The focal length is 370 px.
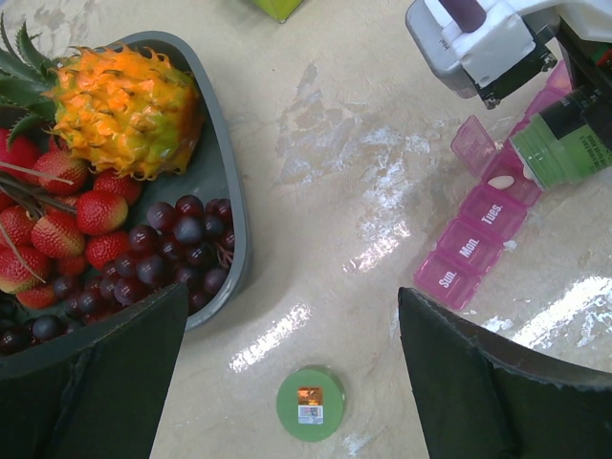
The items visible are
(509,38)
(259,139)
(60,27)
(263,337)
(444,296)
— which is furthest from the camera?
(60,27)

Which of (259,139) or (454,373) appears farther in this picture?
(259,139)

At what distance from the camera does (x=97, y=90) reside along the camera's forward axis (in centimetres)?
25.8

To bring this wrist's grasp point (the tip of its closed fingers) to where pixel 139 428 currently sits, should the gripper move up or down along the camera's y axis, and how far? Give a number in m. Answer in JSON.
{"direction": "down", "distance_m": 0.031}

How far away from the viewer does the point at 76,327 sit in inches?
12.40

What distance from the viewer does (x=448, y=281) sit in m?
0.26

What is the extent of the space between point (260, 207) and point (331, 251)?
74 mm

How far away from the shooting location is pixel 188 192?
1.114ft

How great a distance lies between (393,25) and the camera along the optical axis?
0.33 meters

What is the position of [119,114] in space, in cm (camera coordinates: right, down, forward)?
(-13.6, -8.4, 26.1)

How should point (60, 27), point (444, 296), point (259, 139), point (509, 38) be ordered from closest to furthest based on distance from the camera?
point (509, 38) < point (444, 296) < point (259, 139) < point (60, 27)

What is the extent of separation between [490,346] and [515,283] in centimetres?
20.8

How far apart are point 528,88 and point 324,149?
16.8 cm

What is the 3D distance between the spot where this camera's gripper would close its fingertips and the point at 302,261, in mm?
157

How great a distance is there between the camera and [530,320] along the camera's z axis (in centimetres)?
25.9

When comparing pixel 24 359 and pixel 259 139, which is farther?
pixel 259 139

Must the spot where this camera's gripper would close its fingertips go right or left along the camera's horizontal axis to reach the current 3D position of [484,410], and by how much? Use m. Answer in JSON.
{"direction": "right", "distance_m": 0.044}

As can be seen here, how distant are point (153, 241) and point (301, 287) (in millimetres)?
117

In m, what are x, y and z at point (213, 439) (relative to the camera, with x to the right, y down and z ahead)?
(-0.078, 0.164, 0.293)

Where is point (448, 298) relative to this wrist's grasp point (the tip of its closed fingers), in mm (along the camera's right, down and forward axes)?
(101, 21, 105)

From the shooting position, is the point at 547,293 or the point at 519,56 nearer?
the point at 519,56

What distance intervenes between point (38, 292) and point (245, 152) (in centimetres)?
21.4

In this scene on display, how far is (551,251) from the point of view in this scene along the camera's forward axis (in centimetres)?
26.5

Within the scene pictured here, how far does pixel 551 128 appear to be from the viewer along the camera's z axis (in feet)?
0.70

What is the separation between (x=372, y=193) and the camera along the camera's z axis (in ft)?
0.99

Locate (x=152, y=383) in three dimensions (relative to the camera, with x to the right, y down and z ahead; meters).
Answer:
(-0.049, 0.047, 0.114)

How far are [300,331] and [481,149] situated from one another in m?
0.19
